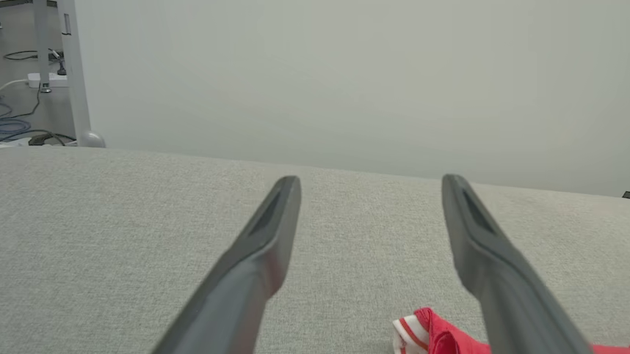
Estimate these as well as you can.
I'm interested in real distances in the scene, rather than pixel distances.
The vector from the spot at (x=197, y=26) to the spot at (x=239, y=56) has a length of 8.0 centimeters.
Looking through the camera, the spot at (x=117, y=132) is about 71.9 centimeters away.
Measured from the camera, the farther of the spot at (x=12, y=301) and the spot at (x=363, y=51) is the spot at (x=363, y=51).
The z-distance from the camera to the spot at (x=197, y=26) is 60.5 centimeters.
